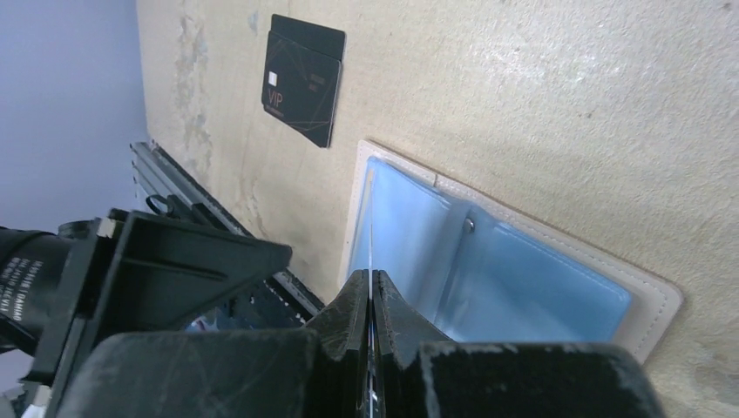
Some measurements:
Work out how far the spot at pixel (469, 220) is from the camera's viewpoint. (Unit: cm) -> 17.2 cm
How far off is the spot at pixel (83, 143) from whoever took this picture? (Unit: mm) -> 571 mm
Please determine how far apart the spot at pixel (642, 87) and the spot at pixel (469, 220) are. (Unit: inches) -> 3.2 in
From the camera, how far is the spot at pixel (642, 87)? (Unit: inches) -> 4.6 in
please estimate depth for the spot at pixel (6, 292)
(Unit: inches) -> 7.2 in
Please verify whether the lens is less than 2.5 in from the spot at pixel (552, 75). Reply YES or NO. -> NO
